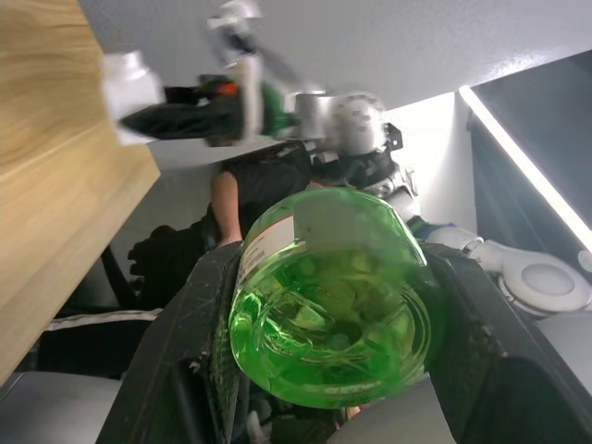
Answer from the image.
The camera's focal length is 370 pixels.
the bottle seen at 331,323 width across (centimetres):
4.0
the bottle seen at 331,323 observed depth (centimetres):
7.5
